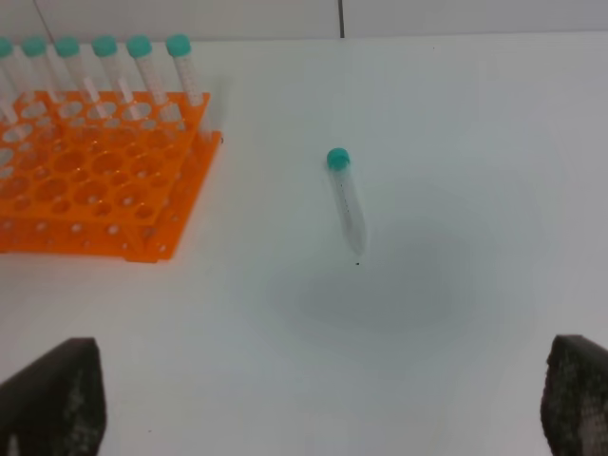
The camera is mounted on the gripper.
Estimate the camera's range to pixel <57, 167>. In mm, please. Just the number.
515
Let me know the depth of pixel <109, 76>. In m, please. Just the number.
0.505
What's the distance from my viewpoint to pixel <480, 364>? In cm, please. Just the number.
40.6
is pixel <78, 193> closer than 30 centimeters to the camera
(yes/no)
no
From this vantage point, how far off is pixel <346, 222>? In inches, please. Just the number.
20.1
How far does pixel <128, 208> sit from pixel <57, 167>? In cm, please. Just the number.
9.7
